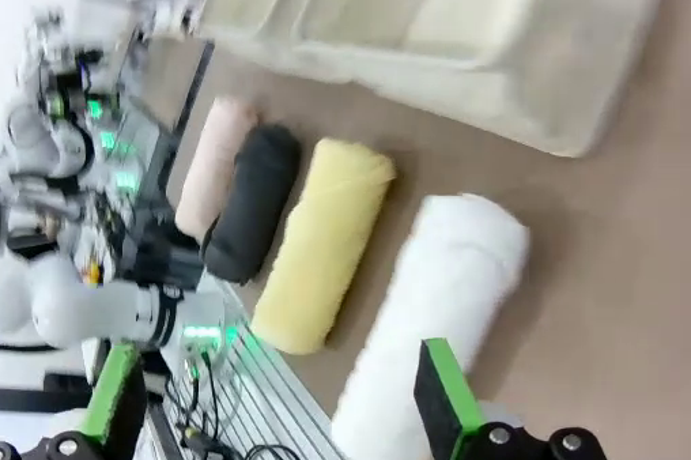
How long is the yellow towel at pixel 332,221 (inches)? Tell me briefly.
The overall length of the yellow towel at pixel 332,221 works out to 8.3 inches.
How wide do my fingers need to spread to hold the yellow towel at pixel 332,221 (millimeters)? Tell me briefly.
The real-world width of the yellow towel at pixel 332,221 is close to 74 millimeters.
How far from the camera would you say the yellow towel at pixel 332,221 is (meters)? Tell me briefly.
The depth of the yellow towel at pixel 332,221 is 0.445 meters.
